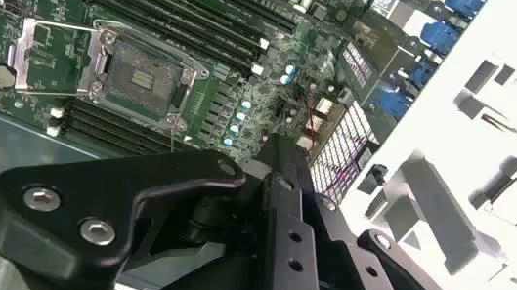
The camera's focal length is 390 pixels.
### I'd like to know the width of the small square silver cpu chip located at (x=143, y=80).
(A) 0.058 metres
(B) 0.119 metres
A

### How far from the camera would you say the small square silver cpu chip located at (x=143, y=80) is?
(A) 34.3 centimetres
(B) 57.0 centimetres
A

